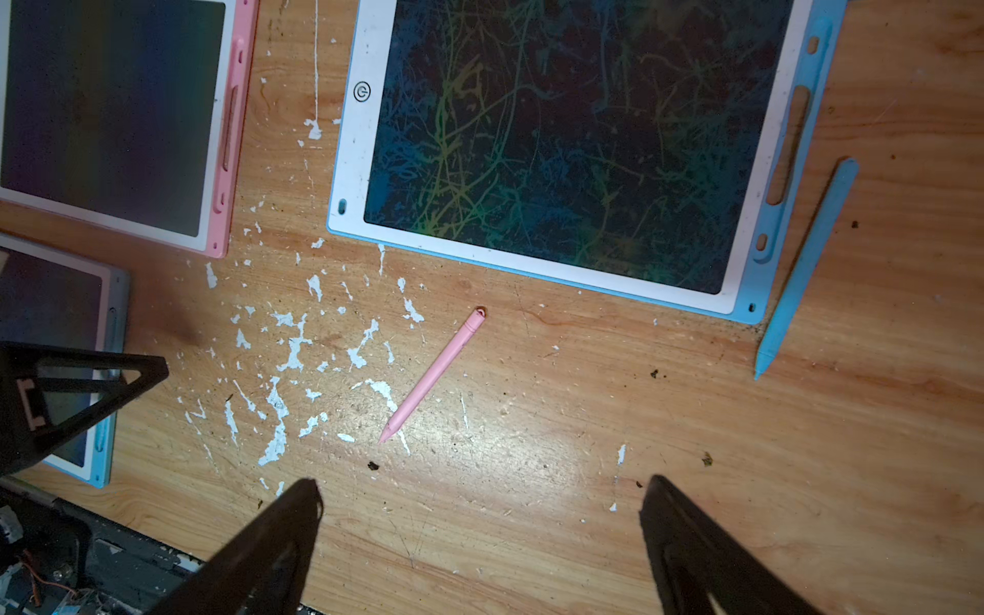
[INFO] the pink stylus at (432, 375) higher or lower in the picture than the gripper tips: higher
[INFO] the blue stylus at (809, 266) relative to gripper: 0.180 metres right, then 0.019 metres up, then 0.118 metres forward
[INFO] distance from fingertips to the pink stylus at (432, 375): 0.147 metres
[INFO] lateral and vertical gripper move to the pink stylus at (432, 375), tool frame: 0.036 metres left, then 0.061 metres down
